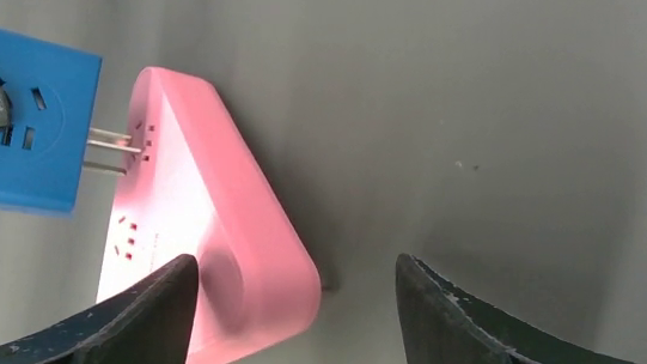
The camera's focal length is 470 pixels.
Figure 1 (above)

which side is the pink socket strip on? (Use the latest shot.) left
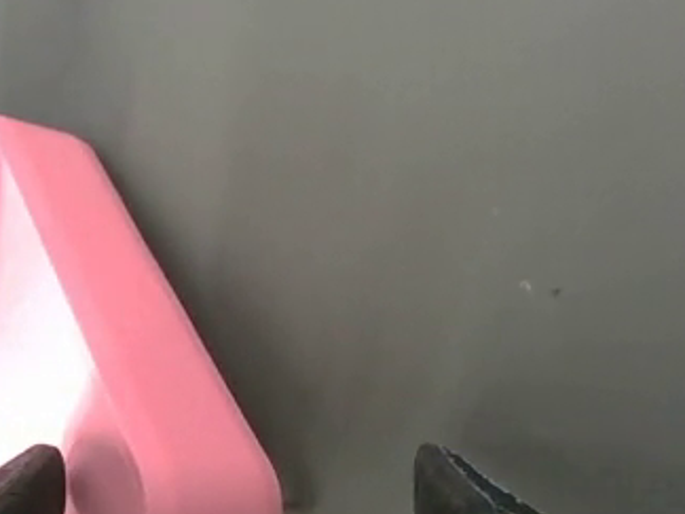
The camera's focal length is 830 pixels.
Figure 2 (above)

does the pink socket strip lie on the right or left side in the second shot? left
